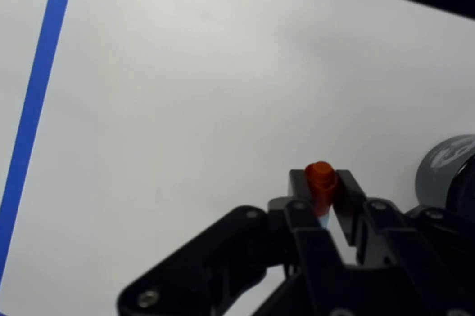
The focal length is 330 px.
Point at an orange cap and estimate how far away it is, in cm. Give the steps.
Pixel: (319, 171)
Opposite edges: (318, 162), (329, 209)
Size in the image = sqrt((329 - 318)**2 + (209 - 162)**2) = 48 px
Actual size ~ 2.4 cm
Distance = focal length * actual size / size in the image = 330 * 2.4 / 48 = 16.5 cm
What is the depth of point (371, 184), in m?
0.322
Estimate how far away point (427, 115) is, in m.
0.306
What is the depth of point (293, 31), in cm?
31.7
